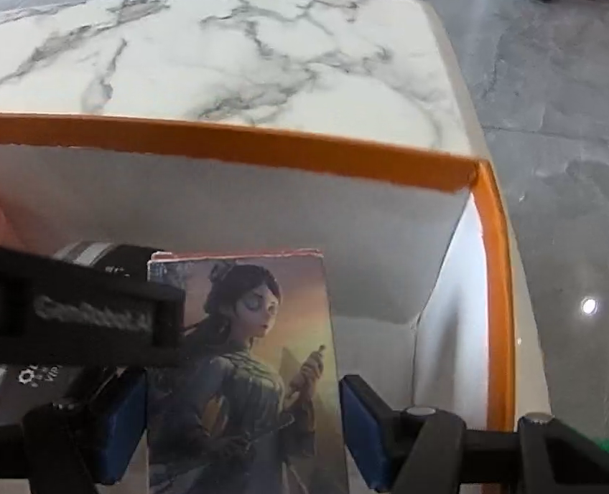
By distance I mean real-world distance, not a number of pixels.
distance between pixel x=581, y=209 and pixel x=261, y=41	70.9 centimeters
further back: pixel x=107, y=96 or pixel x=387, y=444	Pixel x=107, y=96
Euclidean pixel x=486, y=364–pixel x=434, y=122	24.8 centimeters
